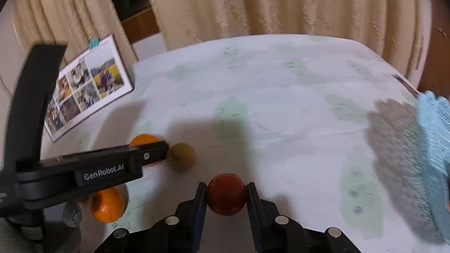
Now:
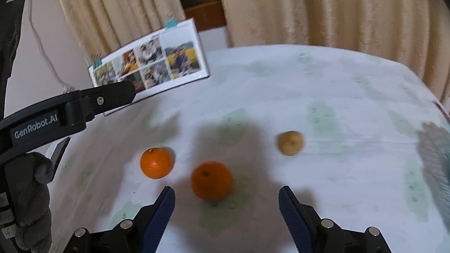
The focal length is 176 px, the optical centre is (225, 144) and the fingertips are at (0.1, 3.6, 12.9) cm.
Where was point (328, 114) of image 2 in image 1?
[238, 112]
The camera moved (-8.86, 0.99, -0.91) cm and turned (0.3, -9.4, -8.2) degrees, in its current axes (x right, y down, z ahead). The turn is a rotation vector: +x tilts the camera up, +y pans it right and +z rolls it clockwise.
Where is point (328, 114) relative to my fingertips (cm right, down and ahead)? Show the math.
Match in image 1: (238, 112)
Lens distortion: too large to triangulate
Estimated depth ~ 21.3 cm
Right of the camera ~ 14.6 cm
Down from the camera ~ -4.2 cm
Offset = (right, down, depth) - fingertips = (14.6, -4.2, 21.3) - (0.1, 3.6, 12.9) = (14.5, -7.8, 8.4) cm
Is that point where the fingertips would close? no
